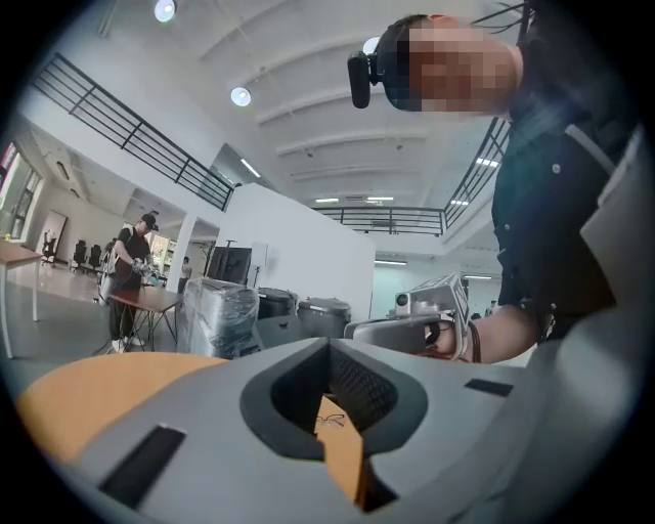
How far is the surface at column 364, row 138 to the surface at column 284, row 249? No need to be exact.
16 feet
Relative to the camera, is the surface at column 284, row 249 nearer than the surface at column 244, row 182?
yep
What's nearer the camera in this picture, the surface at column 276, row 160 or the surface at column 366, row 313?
the surface at column 366, row 313
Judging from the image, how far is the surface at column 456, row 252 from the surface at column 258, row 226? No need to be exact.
18 feet
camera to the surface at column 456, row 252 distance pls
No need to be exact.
12 feet
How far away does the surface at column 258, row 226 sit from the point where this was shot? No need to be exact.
12 feet
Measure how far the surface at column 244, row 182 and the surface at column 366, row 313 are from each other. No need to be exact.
27 feet
